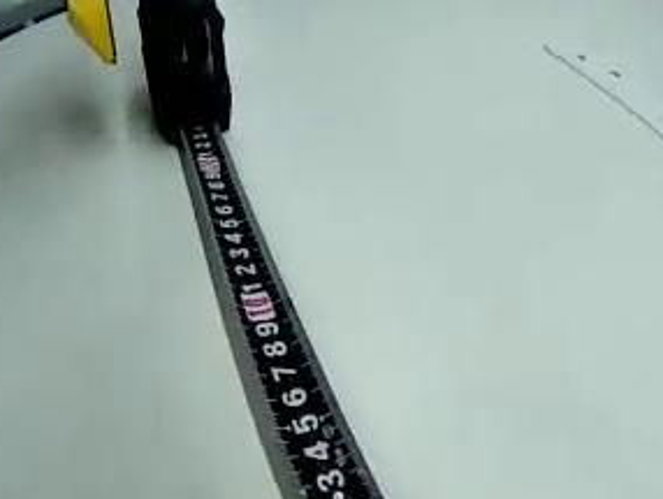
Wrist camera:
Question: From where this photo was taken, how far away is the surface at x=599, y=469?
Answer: 0.139 m

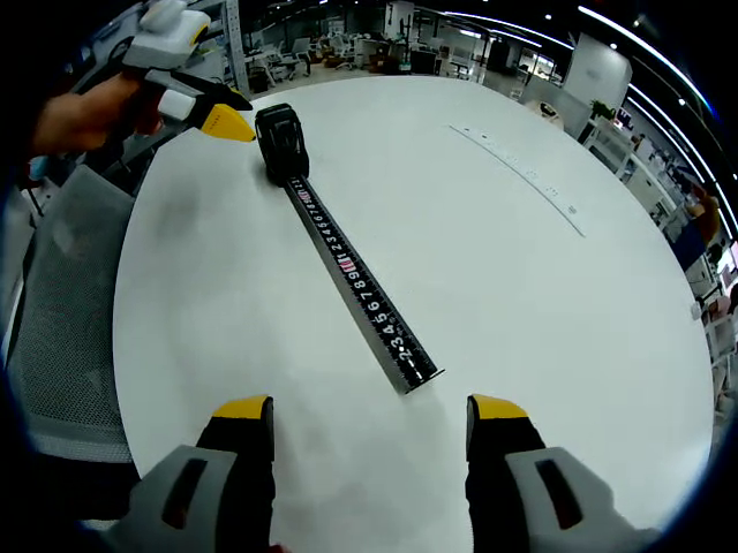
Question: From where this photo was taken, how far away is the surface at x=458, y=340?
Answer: 0.170 m

